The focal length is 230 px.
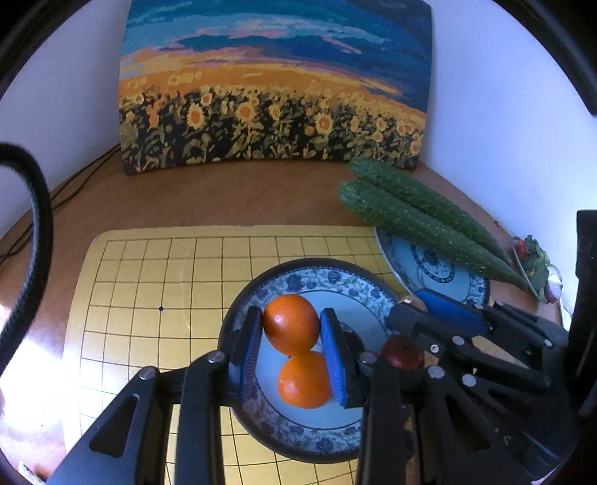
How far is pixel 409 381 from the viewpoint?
6.6 cm

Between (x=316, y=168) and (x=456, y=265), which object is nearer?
(x=456, y=265)

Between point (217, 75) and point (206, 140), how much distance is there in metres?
0.09

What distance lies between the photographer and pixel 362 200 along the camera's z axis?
0.606ft

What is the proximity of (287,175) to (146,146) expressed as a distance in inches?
7.37

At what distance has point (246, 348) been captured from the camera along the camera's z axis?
0.08 m

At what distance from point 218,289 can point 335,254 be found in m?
0.11

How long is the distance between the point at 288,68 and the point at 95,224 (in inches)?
11.54

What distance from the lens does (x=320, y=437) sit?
10.6 cm

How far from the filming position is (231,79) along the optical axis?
0.687 feet

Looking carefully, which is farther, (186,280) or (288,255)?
(288,255)

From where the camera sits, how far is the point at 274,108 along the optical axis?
0.814 ft

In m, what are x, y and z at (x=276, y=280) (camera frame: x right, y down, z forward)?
(-0.009, 0.019, 0.165)

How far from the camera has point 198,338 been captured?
0.14 m

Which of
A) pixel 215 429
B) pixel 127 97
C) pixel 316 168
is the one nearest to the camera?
pixel 215 429

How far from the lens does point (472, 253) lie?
0.18m

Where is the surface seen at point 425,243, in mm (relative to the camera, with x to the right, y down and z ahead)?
(130, -10, 188)

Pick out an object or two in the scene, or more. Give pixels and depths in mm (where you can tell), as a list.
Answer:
- yellow grid mat (156,283): 156 mm
- red fruit (401,353): 125 mm
- blue-patterned fruit plate (328,276): 178 mm
- small dish (533,261)
- sunflower painting (272,93): 235 mm
